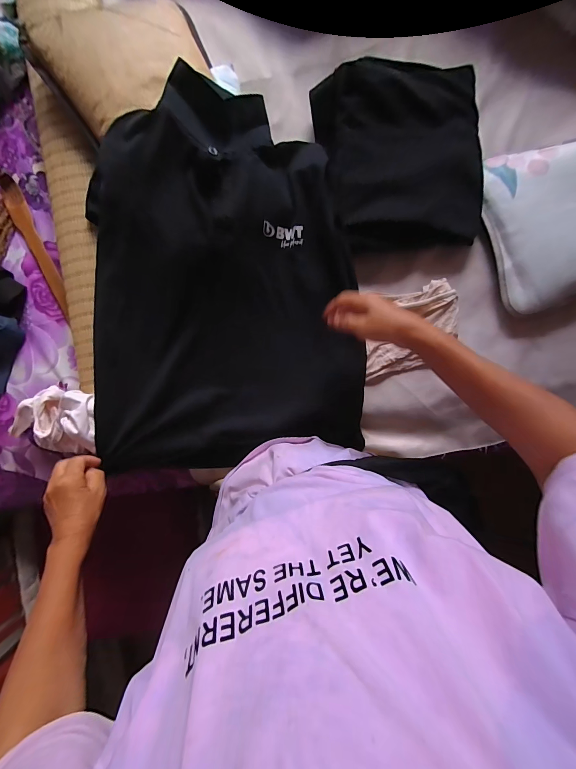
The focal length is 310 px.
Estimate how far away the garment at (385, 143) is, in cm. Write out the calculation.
Edges: (388, 60), (388, 253)
Actual size ≈ 30.8 cm
Apparent size = 253 − 60 = 193 px
Distance = focal length × actual size ÷ apparent size = 310 × 30.8 ÷ 193 = 49.5 cm
